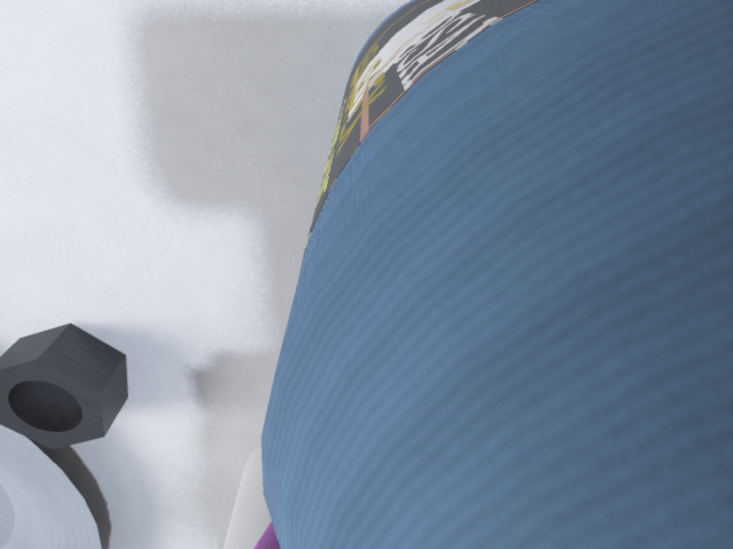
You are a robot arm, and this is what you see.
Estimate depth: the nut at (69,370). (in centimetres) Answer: 16.3
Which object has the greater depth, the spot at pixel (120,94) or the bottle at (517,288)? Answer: spot at pixel (120,94)
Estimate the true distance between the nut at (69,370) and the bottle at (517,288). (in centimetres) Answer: 18.3
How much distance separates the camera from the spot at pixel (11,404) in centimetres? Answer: 16.9
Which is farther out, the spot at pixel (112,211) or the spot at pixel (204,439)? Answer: spot at pixel (204,439)
